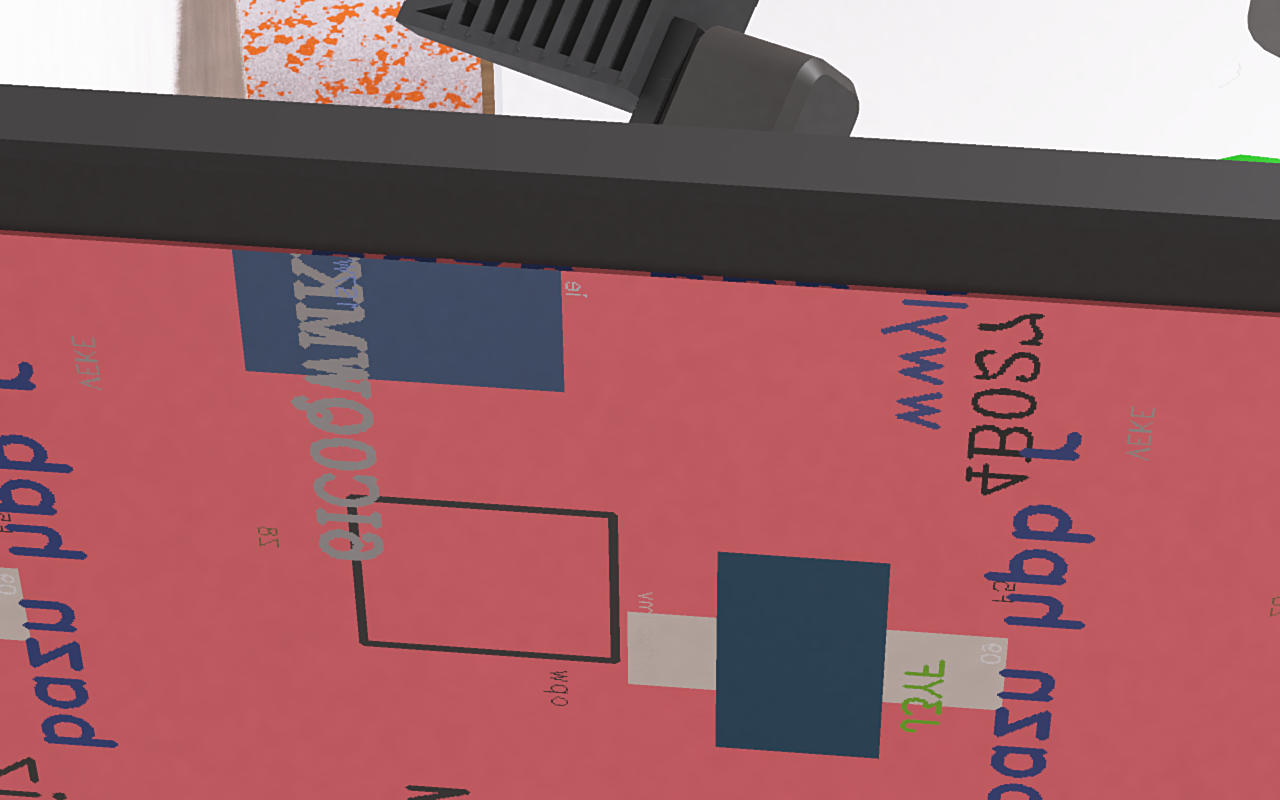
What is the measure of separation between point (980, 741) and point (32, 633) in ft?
0.270

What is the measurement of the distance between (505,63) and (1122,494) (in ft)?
1.639

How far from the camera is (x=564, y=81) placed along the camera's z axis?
814mm

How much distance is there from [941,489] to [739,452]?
17 millimetres

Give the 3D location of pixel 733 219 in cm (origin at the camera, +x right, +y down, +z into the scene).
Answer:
(0.7, -1.4, 31.7)

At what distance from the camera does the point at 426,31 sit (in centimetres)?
82.7

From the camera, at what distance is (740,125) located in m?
0.777

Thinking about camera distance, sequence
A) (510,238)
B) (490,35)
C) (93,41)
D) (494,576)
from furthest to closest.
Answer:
(93,41) → (490,35) → (494,576) → (510,238)

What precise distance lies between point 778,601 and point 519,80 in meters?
0.680

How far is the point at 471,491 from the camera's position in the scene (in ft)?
1.123

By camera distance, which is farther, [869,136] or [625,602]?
[869,136]

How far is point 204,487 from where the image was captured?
0.345 metres

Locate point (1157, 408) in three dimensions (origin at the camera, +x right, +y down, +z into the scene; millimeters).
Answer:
(40, 1, 327)

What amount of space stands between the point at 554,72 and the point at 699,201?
1.622 ft

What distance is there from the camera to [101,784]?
1.239 feet

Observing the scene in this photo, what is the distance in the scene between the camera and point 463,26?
32.25 inches

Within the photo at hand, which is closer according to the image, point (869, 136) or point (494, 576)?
point (494, 576)

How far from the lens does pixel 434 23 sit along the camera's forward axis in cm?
82.4

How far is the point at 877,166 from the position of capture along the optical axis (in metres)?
0.316

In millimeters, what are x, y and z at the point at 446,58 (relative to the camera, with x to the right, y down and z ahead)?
(-107, -189, 2320)

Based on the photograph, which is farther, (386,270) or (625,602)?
(625,602)

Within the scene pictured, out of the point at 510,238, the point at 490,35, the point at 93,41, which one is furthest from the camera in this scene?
the point at 93,41
